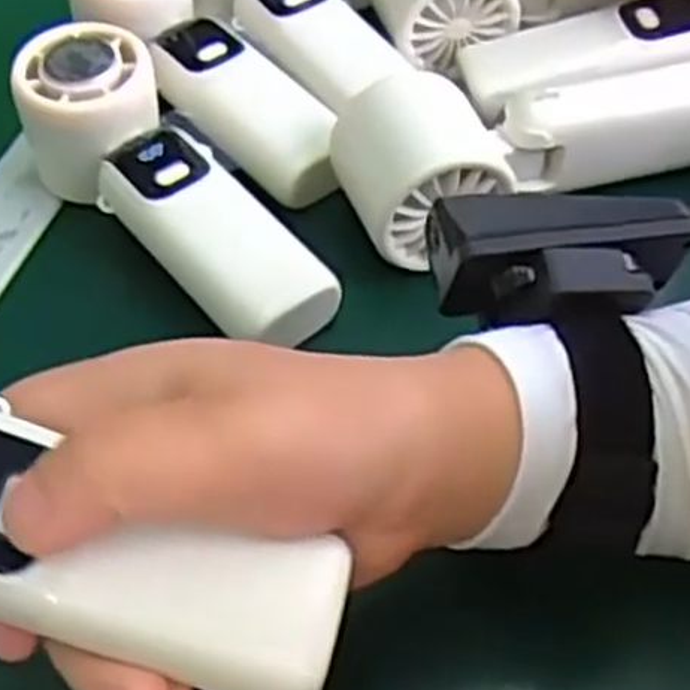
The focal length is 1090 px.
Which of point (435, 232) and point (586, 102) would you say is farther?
point (586, 102)

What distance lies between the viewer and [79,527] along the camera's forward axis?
0.222 m

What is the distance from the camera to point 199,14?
0.489 metres

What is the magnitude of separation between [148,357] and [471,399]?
0.257 feet

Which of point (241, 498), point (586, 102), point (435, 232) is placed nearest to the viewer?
point (241, 498)

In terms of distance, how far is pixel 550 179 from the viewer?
417 mm

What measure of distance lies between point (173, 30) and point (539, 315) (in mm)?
253

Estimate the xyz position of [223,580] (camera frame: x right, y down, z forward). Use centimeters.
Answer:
(-2.7, 5.2, 24.3)

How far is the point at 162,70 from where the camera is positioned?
446 mm

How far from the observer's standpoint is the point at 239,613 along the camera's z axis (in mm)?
243

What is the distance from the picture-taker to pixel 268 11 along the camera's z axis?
47.0 centimetres

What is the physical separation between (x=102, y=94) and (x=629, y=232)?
211 mm

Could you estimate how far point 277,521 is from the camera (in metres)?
0.242

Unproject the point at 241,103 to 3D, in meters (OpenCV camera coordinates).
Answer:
(-0.042, -0.097, 0.433)

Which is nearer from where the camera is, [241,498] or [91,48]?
[241,498]

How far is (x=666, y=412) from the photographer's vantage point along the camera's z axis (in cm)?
28.4

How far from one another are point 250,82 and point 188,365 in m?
0.225

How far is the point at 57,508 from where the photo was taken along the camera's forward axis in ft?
0.726

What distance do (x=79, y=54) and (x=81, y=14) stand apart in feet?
0.188

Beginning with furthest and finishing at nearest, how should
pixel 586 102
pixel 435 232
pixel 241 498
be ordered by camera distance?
1. pixel 586 102
2. pixel 435 232
3. pixel 241 498

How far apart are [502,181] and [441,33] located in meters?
0.112

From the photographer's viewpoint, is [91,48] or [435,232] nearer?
[435,232]

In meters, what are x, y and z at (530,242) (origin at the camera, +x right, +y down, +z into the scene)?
(0.050, -0.028, 0.298)
